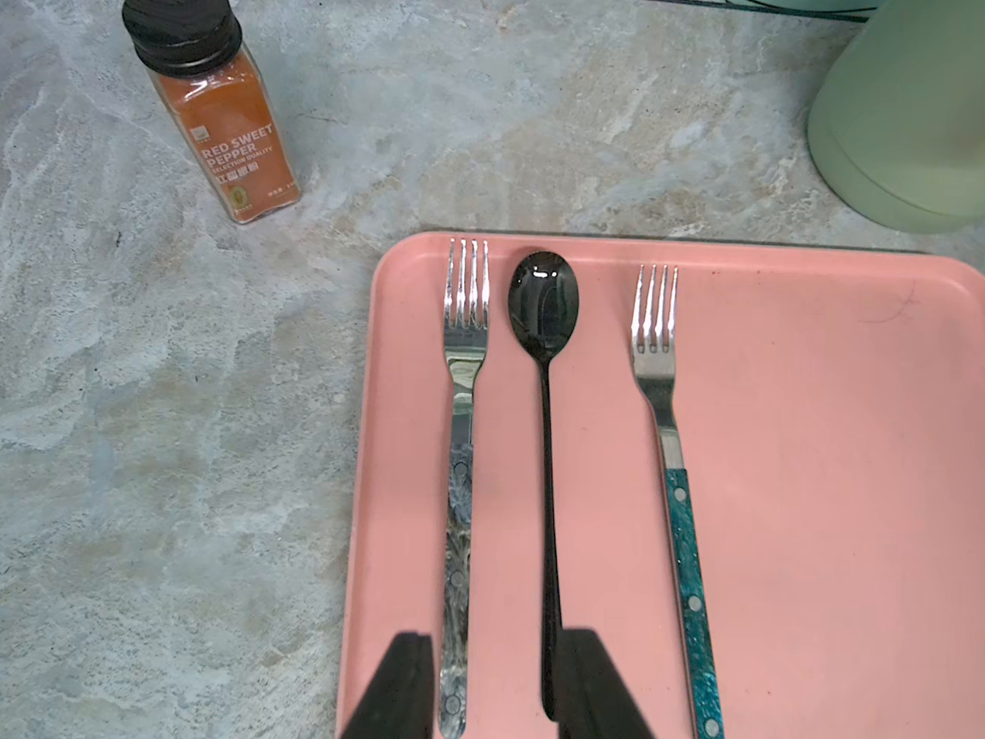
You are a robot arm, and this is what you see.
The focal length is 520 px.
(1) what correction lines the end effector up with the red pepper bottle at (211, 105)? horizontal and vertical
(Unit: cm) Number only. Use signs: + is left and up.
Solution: [12.8, 7.6]
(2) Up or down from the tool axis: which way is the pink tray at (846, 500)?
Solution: down
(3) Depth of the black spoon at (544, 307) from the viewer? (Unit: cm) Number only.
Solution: 27.9
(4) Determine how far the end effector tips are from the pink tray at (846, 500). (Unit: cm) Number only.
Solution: 25.5
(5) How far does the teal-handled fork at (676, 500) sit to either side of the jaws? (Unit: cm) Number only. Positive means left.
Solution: -8.8
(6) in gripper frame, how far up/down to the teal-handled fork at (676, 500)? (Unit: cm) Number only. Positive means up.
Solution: -8.8
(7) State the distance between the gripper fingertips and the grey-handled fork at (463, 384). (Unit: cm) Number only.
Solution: 18.1
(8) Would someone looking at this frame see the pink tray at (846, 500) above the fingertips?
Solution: yes
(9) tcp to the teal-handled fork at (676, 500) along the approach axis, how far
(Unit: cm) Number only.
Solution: 13.6
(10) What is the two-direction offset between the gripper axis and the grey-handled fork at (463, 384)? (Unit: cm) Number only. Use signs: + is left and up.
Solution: [1.7, -4.8]
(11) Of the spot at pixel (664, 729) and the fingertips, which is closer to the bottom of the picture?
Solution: the spot at pixel (664, 729)
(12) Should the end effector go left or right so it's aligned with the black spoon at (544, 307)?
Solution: right
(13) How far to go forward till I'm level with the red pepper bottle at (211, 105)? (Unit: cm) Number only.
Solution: 19.4
